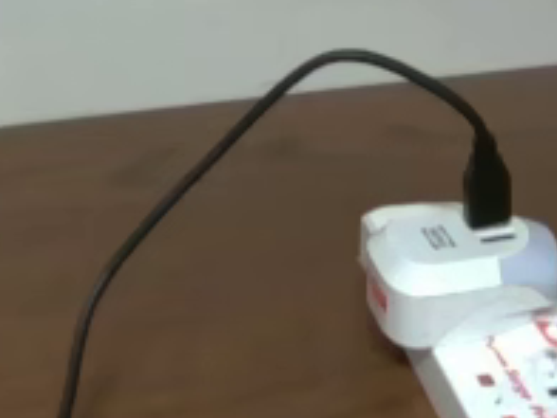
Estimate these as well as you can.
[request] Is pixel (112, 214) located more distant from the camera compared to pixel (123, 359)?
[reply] Yes.
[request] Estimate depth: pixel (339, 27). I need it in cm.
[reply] ~61 cm.
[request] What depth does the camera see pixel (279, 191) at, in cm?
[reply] ~51 cm.
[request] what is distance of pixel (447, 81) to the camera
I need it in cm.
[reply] ~64 cm.
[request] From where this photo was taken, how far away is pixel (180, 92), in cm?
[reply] ~61 cm.
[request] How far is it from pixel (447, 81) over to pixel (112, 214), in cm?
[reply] ~27 cm.
